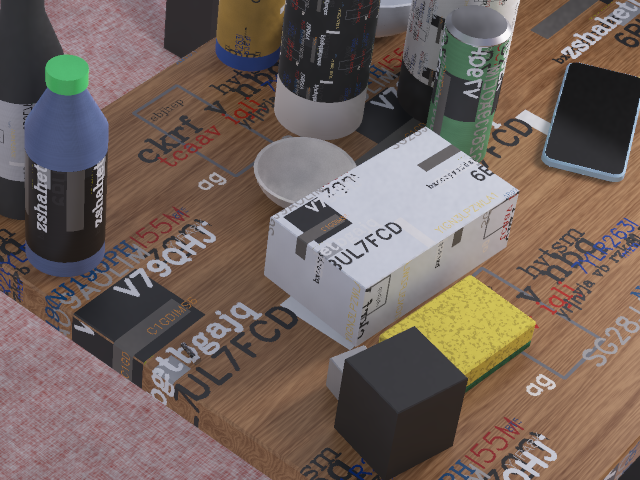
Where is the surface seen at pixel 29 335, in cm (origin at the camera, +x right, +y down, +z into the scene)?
(-41.3, 13.6, 260.8)

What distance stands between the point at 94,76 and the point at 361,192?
5.672ft

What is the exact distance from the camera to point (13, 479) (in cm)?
241.4

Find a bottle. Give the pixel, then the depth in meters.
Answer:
(65,173), 1.312 meters

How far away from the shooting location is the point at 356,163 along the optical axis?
151.5 cm

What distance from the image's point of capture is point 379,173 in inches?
55.65

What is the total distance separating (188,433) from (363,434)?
1262 mm

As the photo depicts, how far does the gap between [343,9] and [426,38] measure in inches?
3.88

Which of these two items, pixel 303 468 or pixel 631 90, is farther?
pixel 631 90

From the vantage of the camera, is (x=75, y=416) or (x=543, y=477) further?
(x=75, y=416)

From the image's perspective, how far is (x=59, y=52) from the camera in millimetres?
1347

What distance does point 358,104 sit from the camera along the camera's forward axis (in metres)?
1.526

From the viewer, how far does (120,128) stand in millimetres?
1517

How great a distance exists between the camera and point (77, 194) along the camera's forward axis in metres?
1.329

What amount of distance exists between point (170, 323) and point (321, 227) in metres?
0.133

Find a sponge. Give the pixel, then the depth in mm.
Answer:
[471, 328], 1349 mm

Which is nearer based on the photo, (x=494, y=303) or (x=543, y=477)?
(x=543, y=477)

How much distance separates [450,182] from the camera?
141.4 cm

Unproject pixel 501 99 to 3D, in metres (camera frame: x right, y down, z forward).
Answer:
(0.158, -0.123, 1.599)
